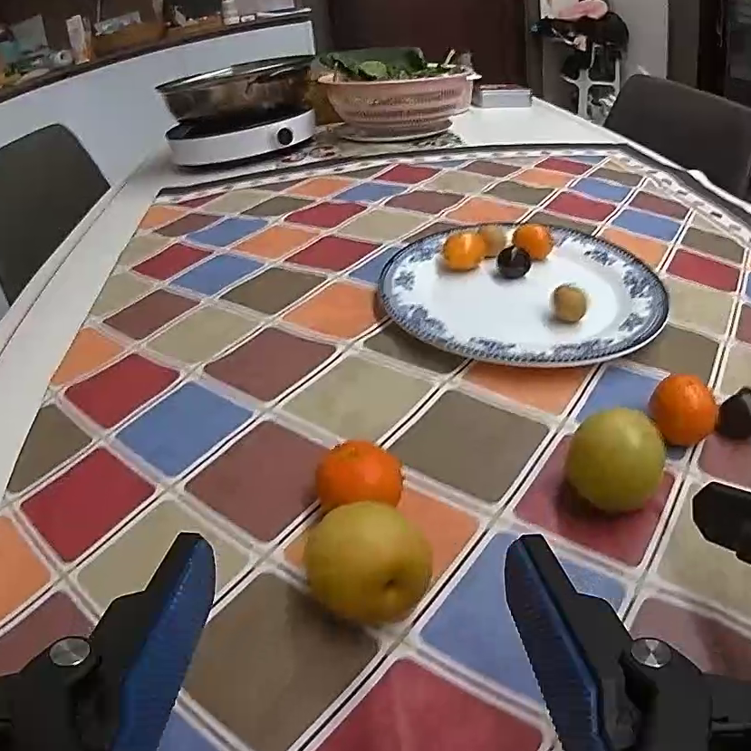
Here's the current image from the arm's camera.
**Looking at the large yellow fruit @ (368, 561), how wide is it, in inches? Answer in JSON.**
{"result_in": 1.8}

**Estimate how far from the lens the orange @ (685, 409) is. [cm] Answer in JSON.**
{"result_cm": 25.3}

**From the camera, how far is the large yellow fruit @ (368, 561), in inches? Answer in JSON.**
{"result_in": 7.6}

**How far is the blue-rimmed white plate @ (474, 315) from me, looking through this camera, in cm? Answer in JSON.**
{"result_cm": 37.8}

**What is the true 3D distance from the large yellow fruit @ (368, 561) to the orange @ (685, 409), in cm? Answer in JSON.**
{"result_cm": 18.3}

